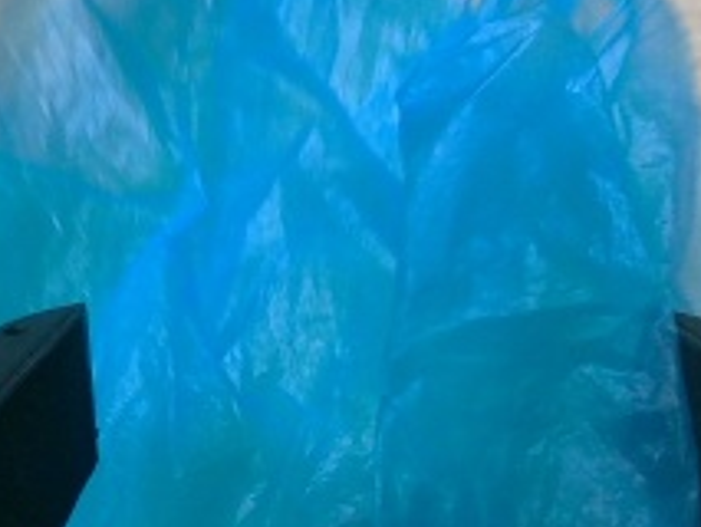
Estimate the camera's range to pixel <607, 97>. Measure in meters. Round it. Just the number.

0.13

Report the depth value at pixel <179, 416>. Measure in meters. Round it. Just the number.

0.13

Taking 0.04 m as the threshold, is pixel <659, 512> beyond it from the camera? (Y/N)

Y

